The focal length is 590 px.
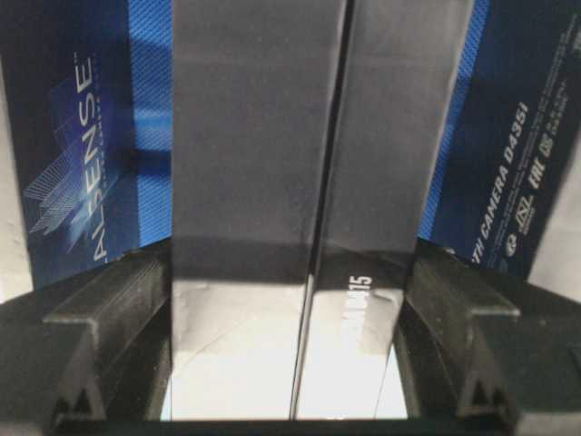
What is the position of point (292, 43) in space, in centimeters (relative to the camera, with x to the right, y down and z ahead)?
(0.1, -3.2, 10.5)

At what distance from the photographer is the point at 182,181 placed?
0.12m

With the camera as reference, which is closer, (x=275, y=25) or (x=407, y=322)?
(x=275, y=25)

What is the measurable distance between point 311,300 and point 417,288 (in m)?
0.02

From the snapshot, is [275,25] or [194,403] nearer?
[275,25]

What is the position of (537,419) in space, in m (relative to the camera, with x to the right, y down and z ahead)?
(0.033, 0.025, 0.078)

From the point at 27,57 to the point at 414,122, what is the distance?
0.267 ft

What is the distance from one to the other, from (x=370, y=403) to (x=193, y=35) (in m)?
0.10

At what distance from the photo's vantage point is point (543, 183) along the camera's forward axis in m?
0.12

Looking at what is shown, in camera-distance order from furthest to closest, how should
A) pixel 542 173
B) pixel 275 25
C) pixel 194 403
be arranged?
pixel 194 403 > pixel 542 173 > pixel 275 25

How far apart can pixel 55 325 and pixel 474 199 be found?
12.2cm

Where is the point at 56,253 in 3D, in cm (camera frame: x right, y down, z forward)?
(-5.8, 0.7, 14.9)

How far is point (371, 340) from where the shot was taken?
0.14m

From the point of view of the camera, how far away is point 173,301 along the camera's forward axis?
5.33 inches

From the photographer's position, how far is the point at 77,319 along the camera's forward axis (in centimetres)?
9.6

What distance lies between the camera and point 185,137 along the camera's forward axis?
0.11 metres

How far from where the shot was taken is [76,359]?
0.09 metres

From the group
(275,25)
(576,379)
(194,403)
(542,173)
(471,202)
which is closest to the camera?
(576,379)

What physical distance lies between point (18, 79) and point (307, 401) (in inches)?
3.93

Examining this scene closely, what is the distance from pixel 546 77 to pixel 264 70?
2.57 inches

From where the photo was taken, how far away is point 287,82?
10.9cm

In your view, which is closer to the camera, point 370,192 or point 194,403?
point 370,192

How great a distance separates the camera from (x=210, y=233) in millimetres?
125
